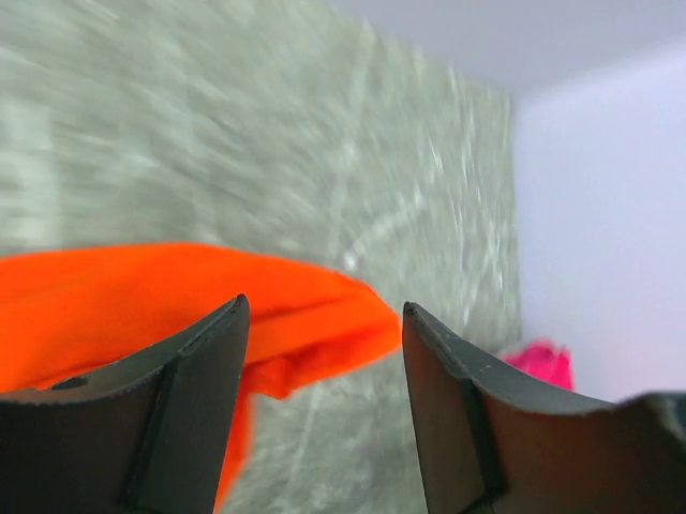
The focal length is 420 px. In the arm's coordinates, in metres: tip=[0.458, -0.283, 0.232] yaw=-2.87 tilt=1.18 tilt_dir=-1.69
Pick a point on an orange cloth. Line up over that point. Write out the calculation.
Orange cloth: at (79, 310)
Where the gripper would land: (155, 312)
Offset right in the picture ≈ -0.044 m
Offset up in the picture ≈ 0.001 m
Picture right, in the arm's axes = (cos(yaw), sin(yaw)) = (cos(-2.87), sin(-2.87)) = (-0.963, -0.268)
Picture up, in the arm's axes = (-sin(yaw), cos(yaw)) = (0.268, -0.963)
Move = offset right * picture right + offset up * picture up = -0.044 * (-0.963, -0.268) + 0.001 * (0.268, -0.963) = (0.043, 0.011) m
Goal = tip + move = (0.458, -0.283) + (0.043, 0.011) = (0.501, -0.272) m
Length of the move = sqrt(0.043^2 + 0.011^2) = 0.044 m
Already lined up (within 0.02 m)? 0.044 >= 0.02, so no
